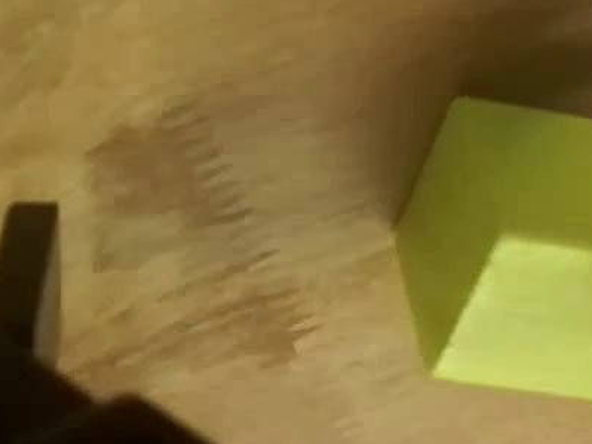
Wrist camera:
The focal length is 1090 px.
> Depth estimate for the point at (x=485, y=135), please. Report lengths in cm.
16.7 cm
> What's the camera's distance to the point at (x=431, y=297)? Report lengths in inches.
6.7 in
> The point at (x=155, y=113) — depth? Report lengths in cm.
16.5 cm
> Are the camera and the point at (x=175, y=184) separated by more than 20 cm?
Nope
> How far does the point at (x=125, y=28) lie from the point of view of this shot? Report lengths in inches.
6.1 in
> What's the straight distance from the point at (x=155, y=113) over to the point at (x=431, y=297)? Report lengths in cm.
5.0 cm
